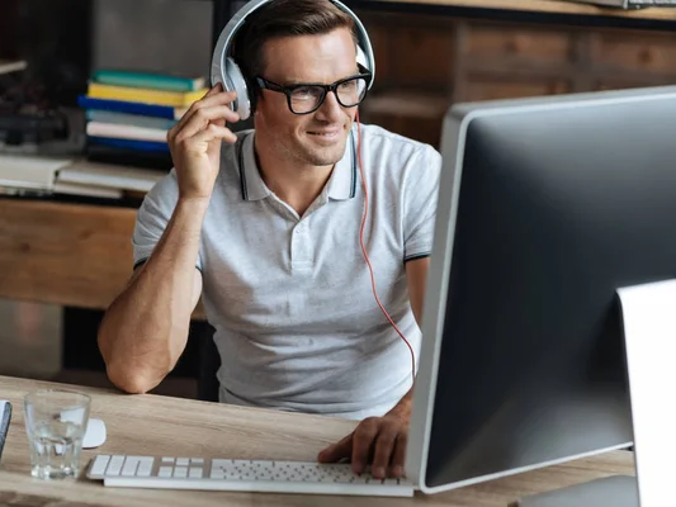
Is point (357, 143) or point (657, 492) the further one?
point (357, 143)

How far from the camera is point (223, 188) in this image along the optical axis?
1928 millimetres

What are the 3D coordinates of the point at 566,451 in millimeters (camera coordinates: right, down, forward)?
(233, 202, 1227)

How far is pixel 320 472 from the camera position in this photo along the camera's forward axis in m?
1.38

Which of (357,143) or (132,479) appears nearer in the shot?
(132,479)

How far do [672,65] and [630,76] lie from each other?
0.10m

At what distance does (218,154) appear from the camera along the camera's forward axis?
1.81 meters

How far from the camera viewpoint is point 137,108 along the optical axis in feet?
9.28

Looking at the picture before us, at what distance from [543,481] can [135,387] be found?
1.87ft

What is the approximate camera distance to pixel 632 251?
3.82 feet

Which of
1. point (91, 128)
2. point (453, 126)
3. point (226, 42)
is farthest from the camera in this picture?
point (91, 128)

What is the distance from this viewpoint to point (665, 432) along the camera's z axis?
1.20 m

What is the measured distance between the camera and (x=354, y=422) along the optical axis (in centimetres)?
155

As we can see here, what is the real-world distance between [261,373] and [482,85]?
1.31 meters

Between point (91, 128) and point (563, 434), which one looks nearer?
point (563, 434)

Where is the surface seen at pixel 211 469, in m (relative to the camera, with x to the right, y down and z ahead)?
(-0.14, 0.25, 1.36)

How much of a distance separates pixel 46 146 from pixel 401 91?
0.90 m

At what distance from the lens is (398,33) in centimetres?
298

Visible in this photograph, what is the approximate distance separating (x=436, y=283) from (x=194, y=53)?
223 cm

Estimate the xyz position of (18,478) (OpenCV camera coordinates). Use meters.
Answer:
(-0.35, 0.25, 1.33)

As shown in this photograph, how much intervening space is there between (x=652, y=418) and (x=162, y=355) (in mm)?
791

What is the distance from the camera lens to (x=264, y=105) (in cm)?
190

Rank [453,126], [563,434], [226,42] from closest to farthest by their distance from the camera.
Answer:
[453,126], [563,434], [226,42]
